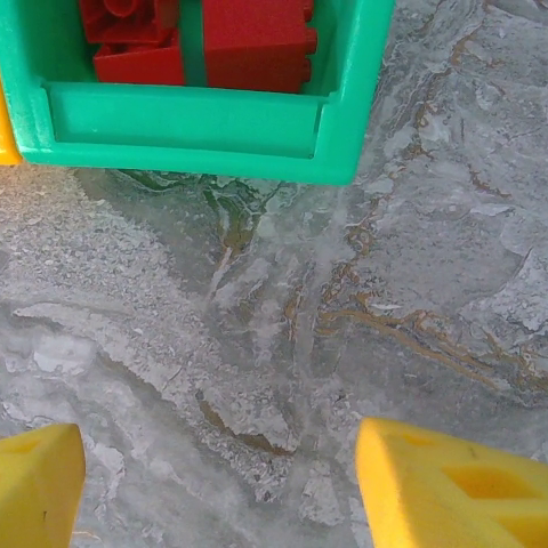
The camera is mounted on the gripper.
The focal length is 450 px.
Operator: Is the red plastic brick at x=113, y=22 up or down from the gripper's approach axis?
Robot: up
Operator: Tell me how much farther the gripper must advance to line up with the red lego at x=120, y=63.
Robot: about 115 mm
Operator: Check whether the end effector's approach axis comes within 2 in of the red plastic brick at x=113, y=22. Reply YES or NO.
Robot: NO
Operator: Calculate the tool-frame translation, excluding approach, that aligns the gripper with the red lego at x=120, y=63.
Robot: left 36 mm / up 73 mm
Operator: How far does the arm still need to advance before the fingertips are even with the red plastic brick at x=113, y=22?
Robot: about 143 mm
